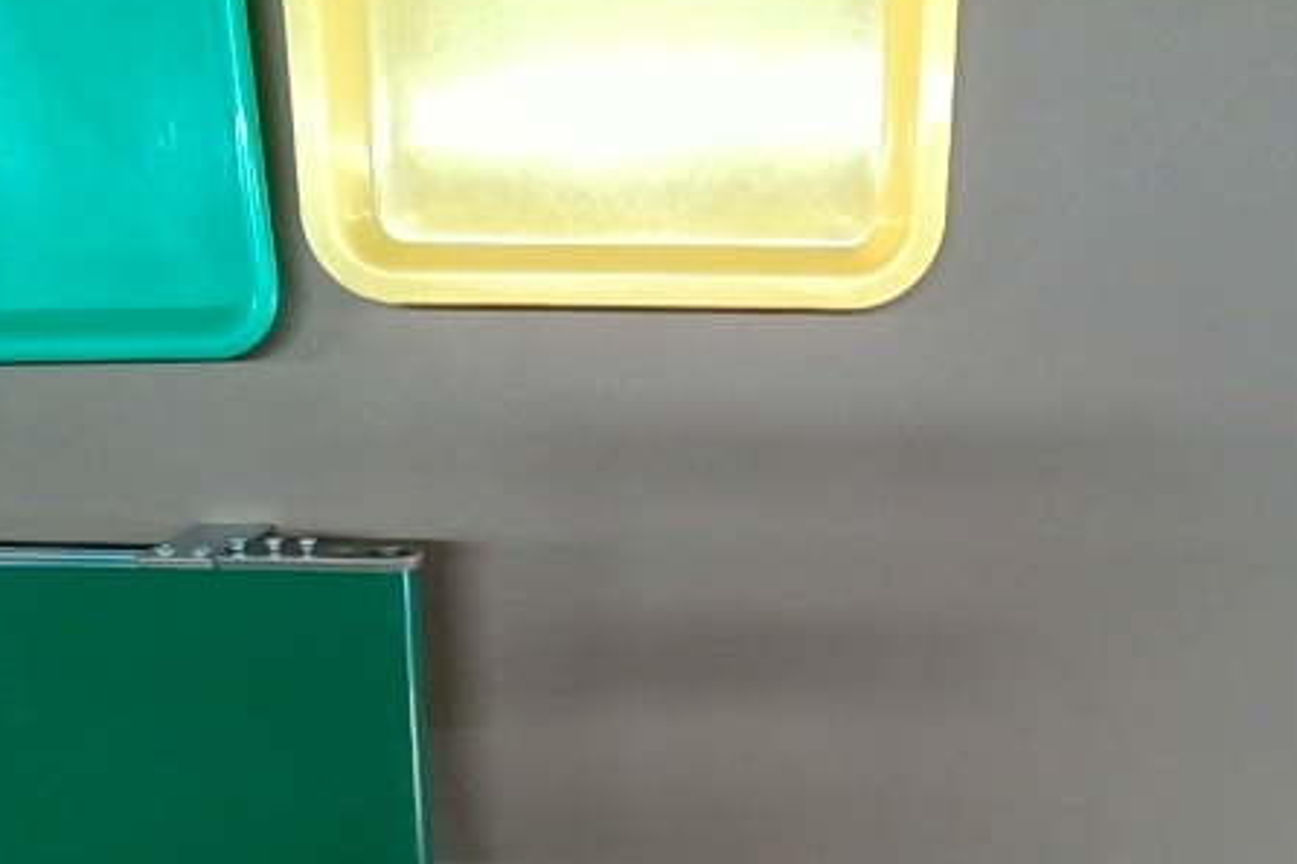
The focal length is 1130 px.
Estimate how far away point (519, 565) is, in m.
0.527
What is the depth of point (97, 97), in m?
0.472
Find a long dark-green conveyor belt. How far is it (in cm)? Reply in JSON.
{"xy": [74, 711], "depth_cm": 47.4}
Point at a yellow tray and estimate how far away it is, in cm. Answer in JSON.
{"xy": [626, 74], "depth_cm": 46.9}
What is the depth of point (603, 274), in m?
0.474
